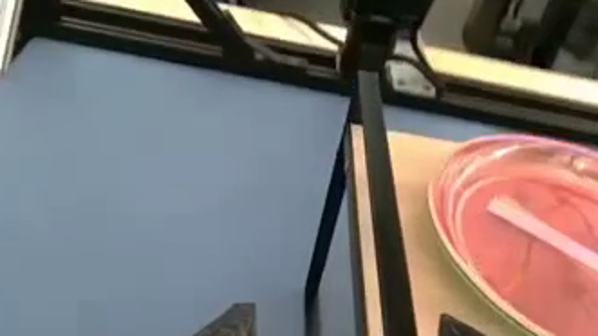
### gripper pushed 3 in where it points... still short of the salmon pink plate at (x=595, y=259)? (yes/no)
Yes.

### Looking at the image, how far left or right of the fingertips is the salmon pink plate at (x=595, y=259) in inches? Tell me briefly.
5.3 in right.

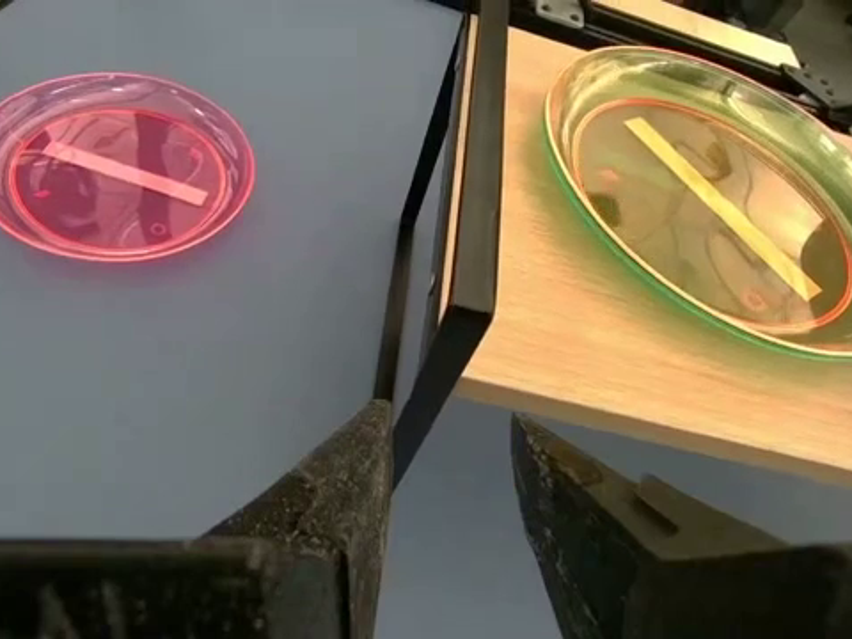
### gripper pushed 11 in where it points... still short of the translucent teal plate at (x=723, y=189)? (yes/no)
No.

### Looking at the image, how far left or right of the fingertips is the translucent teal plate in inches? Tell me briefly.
5.0 in right.

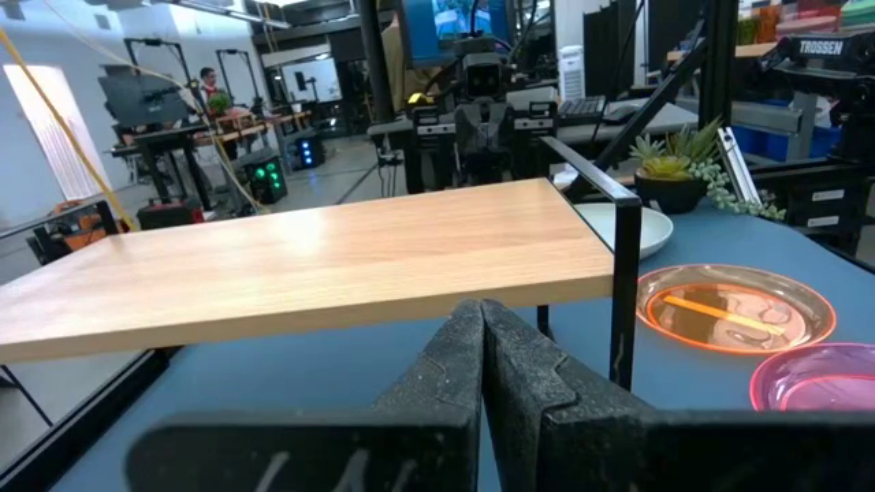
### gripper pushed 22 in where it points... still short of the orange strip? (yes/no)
No.

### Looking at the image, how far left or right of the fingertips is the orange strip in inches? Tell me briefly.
8.8 in right.

